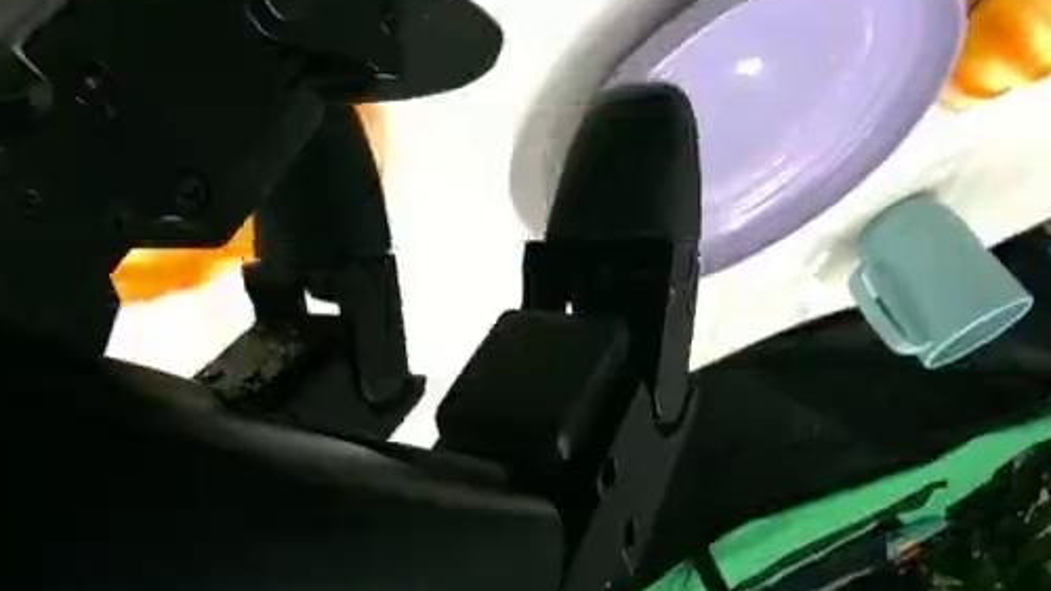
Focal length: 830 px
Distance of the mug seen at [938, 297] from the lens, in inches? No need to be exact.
Approximately 20 in.

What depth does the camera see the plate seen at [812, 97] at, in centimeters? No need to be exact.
Maybe 37 cm.

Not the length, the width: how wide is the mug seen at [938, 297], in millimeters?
Roughly 111 mm.

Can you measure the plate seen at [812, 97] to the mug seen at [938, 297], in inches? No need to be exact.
Approximately 8 in.

